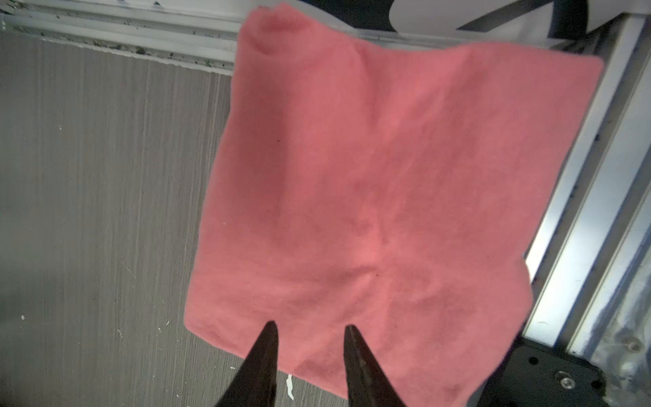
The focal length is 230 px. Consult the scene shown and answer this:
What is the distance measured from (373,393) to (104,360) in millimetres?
466

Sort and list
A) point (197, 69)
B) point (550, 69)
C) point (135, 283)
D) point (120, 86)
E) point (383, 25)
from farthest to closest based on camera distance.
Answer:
point (135, 283), point (120, 86), point (197, 69), point (383, 25), point (550, 69)

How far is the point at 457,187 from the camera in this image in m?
0.131

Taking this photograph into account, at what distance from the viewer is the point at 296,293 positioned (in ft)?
0.534

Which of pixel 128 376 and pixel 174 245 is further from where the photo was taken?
pixel 128 376

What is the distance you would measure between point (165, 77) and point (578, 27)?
35.6cm

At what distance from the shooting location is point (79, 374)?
363 millimetres

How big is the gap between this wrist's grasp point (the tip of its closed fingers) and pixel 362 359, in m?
0.029

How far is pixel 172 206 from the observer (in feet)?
0.873

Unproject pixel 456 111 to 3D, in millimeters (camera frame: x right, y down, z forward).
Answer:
(79, -48, 125)

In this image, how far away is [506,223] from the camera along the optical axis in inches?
4.95

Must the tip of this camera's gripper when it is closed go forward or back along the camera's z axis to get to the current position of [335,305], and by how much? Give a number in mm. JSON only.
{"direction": "forward", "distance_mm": 66}

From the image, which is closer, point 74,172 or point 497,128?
point 497,128

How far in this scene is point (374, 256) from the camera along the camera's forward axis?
0.150 m

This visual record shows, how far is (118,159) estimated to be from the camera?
28.0 cm

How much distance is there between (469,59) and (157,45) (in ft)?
0.968

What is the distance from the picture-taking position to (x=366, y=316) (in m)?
0.156

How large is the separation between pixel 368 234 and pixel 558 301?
166mm

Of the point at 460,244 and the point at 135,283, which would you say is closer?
the point at 460,244

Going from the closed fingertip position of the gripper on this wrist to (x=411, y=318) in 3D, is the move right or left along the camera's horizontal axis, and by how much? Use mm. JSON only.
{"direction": "right", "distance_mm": 64}

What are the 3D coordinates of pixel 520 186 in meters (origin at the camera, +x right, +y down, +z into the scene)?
(0.112, -0.009, 0.122)

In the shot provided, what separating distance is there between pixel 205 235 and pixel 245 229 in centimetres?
2.9

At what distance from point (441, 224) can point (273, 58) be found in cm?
13.7

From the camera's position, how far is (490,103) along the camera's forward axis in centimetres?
12.0

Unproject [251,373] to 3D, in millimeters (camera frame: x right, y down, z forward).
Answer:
(-19, 48, 68)

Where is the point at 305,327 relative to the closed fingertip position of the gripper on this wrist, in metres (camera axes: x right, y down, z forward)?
(-0.005, 0.033, 0.071)

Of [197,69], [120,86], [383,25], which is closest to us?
[383,25]
